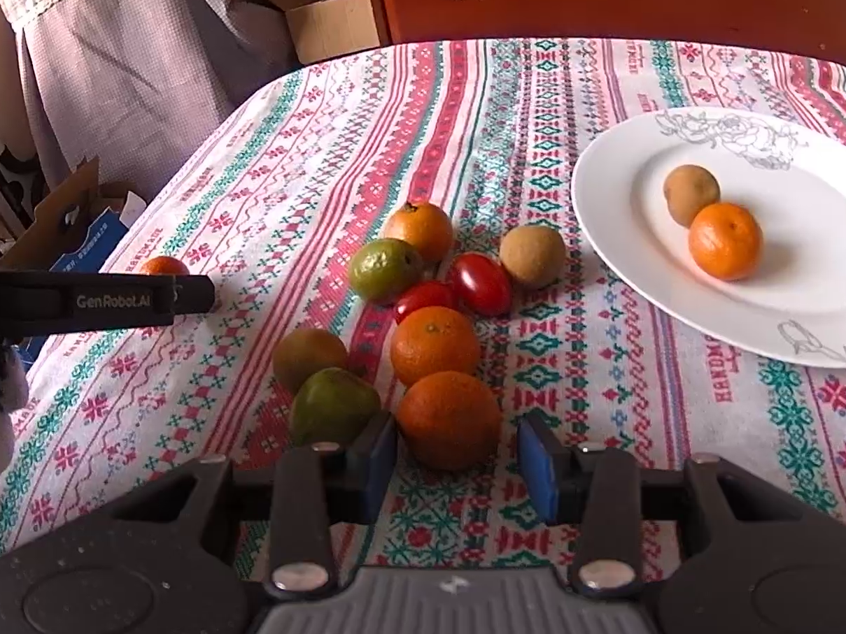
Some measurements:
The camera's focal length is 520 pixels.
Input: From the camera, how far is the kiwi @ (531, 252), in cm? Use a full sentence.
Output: The z-distance from the camera to the kiwi @ (531, 252) is 21.6cm.
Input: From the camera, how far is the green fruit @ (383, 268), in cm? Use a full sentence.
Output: The z-distance from the camera to the green fruit @ (383, 268) is 21.8cm.
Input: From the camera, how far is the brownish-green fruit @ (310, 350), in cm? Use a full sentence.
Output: The z-distance from the camera to the brownish-green fruit @ (310, 350) is 19.3cm.
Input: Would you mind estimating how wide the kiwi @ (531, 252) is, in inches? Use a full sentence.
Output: The width across the kiwi @ (531, 252) works out to 1.1in.
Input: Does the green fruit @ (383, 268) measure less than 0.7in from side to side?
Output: No
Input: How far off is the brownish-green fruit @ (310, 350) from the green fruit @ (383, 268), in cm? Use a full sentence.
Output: A straight line from the green fruit @ (383, 268) to the brownish-green fruit @ (310, 350) would be 4.8cm long.
